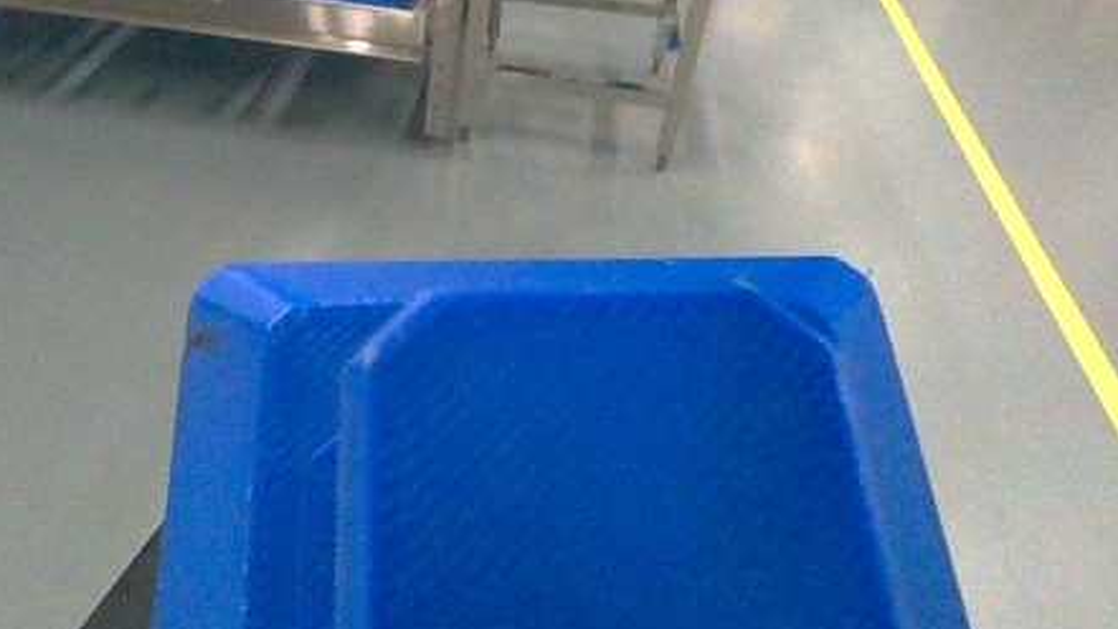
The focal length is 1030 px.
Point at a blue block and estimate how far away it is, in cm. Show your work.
Location: (559, 556)
Opposite edges: (166, 554), (946, 554)
Size in pixels = 946 − 166 = 780 px
Physical size ≈ 4.8 cm
Depth = focal length × physical size / size in pixels = 1030 × 4.8 / 780 = 6.3 cm
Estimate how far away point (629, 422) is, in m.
0.064
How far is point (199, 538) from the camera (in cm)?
6.4
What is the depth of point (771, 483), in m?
0.064
